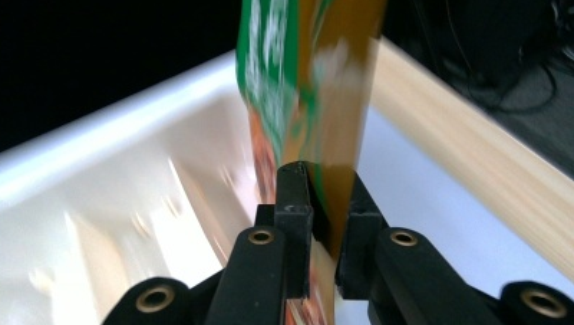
Operator: Need depth of the point at [71, 187] from the camera. Reply in plain English.
Robot: Somewhere near 7.3 inches.
Operator: From where this photo was taken, how far away is the point at [477, 261]? Reply in plain English.
Robot: Looks like 8.7 inches.
Operator: What's the distance to the point at [471, 245] from the camera position? Reply in plain English.
Robot: Roughly 9.0 inches.
Operator: Camera distance of the point at [465, 271]? Reply in plain English.
Robot: 8.6 inches, roughly.
